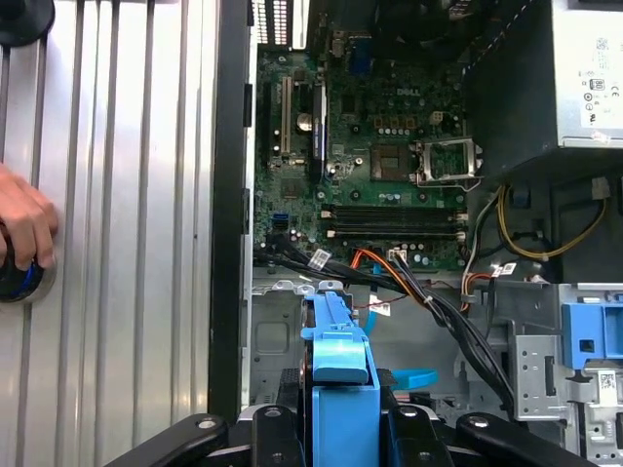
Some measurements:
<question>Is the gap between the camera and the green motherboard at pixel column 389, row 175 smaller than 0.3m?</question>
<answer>no</answer>
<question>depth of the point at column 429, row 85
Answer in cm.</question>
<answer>44.3cm from the camera.</answer>
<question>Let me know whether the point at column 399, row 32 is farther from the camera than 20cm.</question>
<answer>yes</answer>
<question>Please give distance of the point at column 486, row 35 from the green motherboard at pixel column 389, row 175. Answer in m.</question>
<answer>I get 0.167m.</answer>
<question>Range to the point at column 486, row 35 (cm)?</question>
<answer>Close to 38.7cm.</answer>
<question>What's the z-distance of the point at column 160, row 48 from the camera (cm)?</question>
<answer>It's 45.0cm away.</answer>
